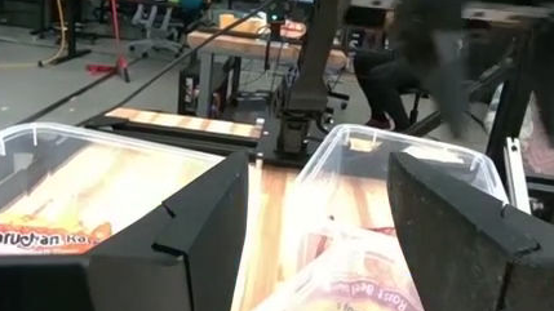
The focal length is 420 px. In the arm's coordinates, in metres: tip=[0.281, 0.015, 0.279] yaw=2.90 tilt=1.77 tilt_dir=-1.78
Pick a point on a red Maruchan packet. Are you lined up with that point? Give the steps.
Red Maruchan packet: at (23, 231)
Spot straight below the gripper: below the image
Gap right in the image ≈ -0.180 m
Gap up in the image ≈ 0.177 m
Image right, in the arm's axes = (cos(yaw), sin(yaw)) = (cos(2.90), sin(2.90)) = (-0.971, 0.239)
Image up, in the arm's axes = (-sin(yaw), cos(yaw)) = (-0.239, -0.971)
Move = gap right × image right + gap up × image up = -0.180 × (-0.971, 0.239) + 0.177 × (-0.239, -0.971) = (0.132, -0.215) m
New position = tip + move = (0.281, 0.015) + (0.132, -0.215) = (0.413, -0.200) m
Distance to move = √(0.132² + (-0.215)²) = 0.252 m
Lined up (within 0.02 m)? 0.252 ≥ 0.02, so no
